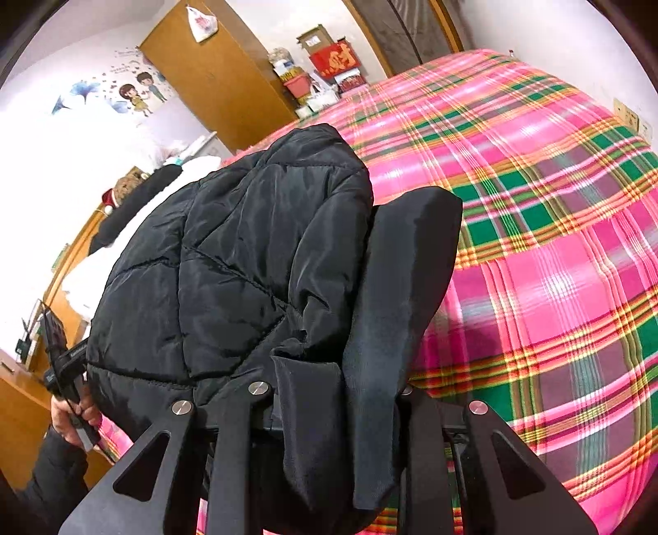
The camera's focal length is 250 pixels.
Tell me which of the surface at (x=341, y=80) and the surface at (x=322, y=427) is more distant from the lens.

surface at (x=341, y=80)

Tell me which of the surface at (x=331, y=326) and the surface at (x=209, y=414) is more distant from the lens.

surface at (x=331, y=326)

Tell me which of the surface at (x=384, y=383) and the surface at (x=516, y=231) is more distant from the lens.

surface at (x=516, y=231)

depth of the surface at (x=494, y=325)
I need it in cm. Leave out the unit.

20.0

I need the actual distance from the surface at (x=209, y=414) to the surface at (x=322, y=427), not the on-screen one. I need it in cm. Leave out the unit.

3.7

